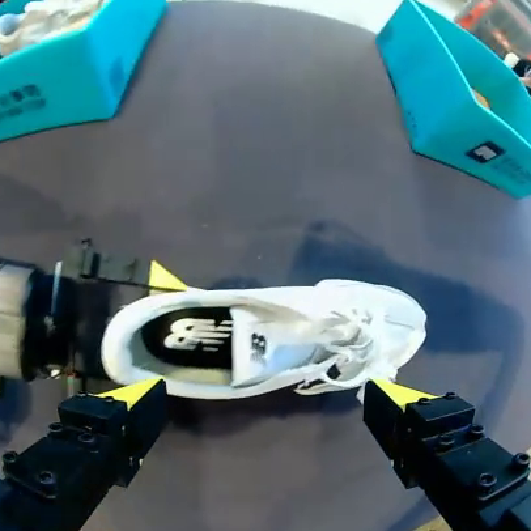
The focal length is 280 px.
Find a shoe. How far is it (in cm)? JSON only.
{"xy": [326, 336], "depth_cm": 19.1}
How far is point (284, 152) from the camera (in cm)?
29.1
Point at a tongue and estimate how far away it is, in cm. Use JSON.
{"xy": [268, 347], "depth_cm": 17.2}
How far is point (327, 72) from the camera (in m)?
0.319
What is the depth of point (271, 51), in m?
0.304
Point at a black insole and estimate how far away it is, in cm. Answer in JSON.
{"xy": [192, 336], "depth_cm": 21.7}
